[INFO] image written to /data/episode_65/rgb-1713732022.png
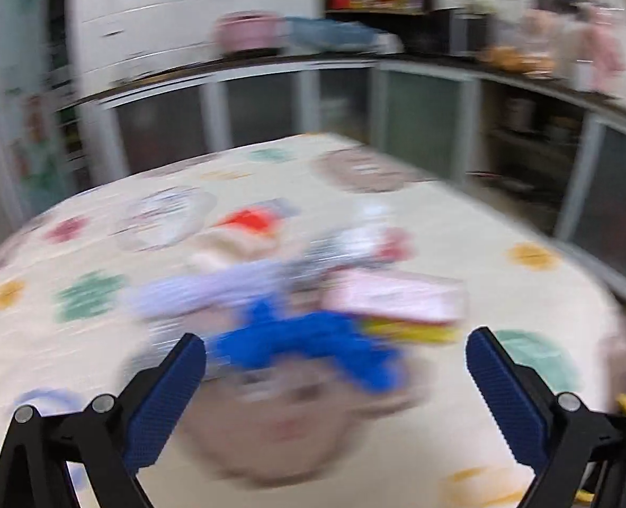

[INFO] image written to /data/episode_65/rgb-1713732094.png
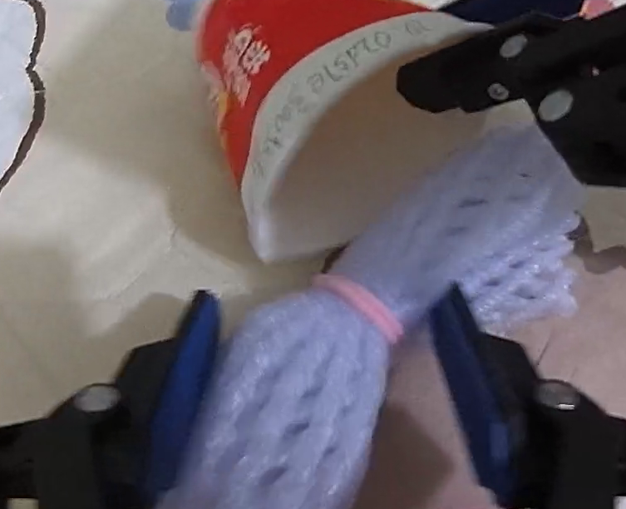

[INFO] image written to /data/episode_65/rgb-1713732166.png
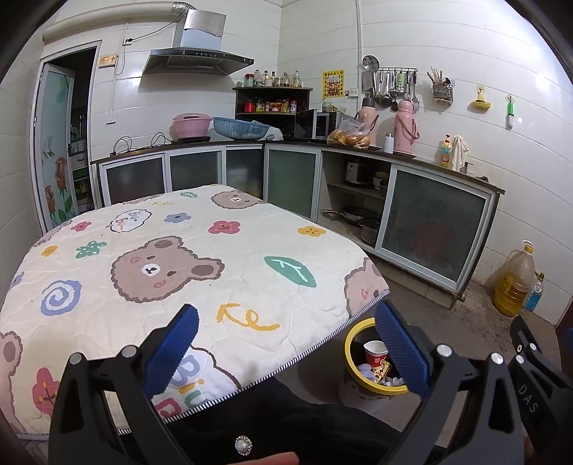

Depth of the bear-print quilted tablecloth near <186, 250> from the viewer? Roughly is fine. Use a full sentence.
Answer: In this image, the depth of the bear-print quilted tablecloth near <186, 250> is roughly 414 mm.
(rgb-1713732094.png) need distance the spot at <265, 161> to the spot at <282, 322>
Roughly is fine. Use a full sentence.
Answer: From the spot at <265, 161> to the spot at <282, 322> it is 37 mm.
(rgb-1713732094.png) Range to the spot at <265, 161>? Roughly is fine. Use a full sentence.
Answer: The distance from the camera to the spot at <265, 161> is 116 mm.
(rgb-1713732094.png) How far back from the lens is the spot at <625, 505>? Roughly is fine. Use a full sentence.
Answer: From the lens, the spot at <625, 505> is about 112 mm away.
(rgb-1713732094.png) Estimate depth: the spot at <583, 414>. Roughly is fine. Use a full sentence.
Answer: The spot at <583, 414> is at a depth of 74 mm.
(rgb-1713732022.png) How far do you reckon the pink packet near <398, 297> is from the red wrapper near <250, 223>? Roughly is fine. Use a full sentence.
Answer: distance from the pink packet near <398, 297> to the red wrapper near <250, 223> is roughly 181 mm
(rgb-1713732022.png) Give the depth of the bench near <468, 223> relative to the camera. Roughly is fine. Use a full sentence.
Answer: The depth of the bench near <468, 223> is 427 mm.
